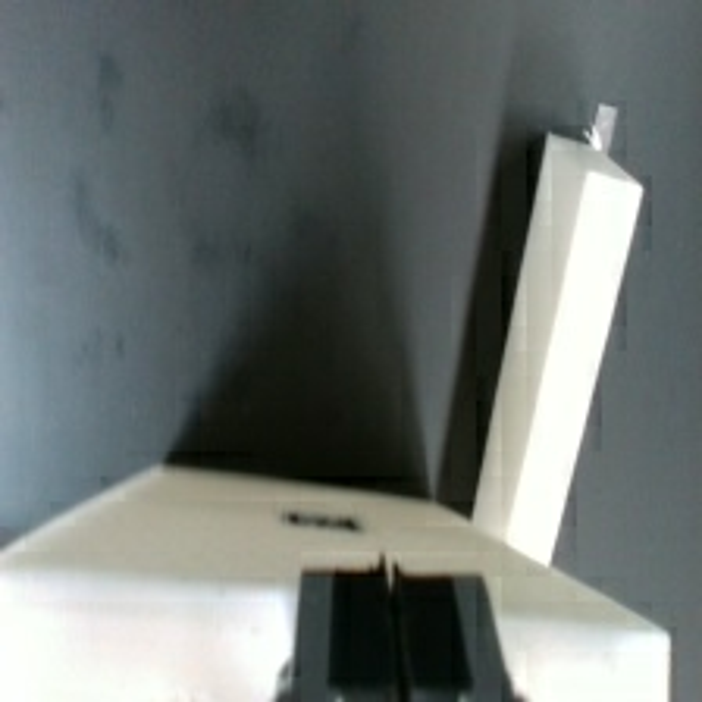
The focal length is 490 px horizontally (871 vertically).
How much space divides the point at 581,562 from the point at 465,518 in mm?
69

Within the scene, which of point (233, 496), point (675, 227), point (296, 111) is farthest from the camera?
point (675, 227)

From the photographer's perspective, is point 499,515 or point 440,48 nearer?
point 440,48

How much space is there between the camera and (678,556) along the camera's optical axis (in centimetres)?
25.5

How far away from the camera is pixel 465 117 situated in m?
0.18

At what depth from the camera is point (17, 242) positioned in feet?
0.58

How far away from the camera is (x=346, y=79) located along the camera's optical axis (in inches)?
6.85

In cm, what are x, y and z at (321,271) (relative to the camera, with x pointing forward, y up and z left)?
(19.2, 1.6, 1.4)

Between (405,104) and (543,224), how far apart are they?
0.189 ft

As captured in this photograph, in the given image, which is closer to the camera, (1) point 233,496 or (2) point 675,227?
(1) point 233,496

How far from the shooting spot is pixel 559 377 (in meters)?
0.18

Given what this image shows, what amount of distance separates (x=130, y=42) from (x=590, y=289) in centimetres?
16.2

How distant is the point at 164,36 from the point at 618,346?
194 mm

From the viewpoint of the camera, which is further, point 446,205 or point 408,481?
point 408,481

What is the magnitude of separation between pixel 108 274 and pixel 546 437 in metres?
0.17

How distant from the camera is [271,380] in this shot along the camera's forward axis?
20.2 centimetres

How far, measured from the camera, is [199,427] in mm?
204

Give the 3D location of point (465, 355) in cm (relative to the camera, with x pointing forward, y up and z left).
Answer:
(20.9, -0.2, -4.6)

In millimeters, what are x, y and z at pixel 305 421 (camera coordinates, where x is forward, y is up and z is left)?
(209, -18, 21)

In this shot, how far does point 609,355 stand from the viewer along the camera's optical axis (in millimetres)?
218

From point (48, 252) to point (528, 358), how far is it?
0.18 m

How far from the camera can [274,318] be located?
19.5cm

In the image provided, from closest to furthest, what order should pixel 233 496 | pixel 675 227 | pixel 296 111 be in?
pixel 233 496
pixel 296 111
pixel 675 227
